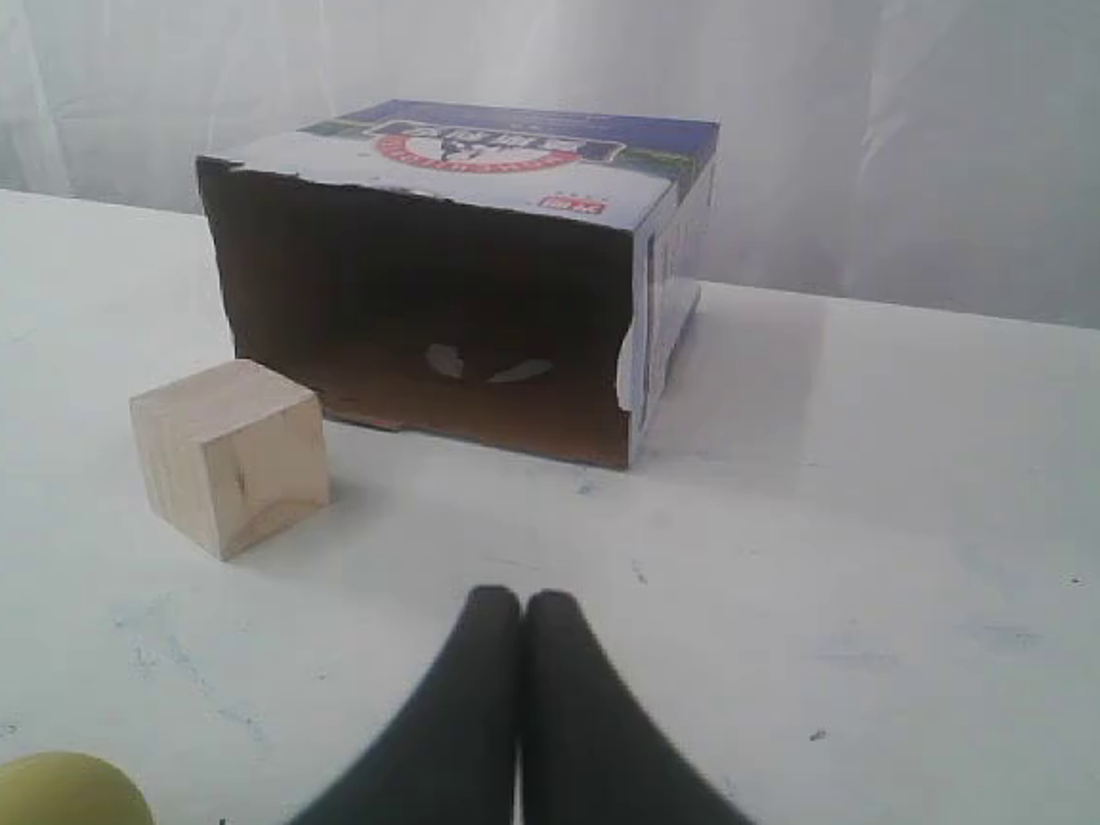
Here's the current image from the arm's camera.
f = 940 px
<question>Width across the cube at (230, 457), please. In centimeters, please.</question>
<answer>9.0 centimeters</answer>
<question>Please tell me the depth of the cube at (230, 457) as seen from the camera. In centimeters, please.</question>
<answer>40.7 centimeters</answer>
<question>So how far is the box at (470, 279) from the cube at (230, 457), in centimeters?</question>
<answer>32.2 centimeters</answer>
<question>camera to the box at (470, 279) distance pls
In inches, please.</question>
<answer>27.3 inches</answer>
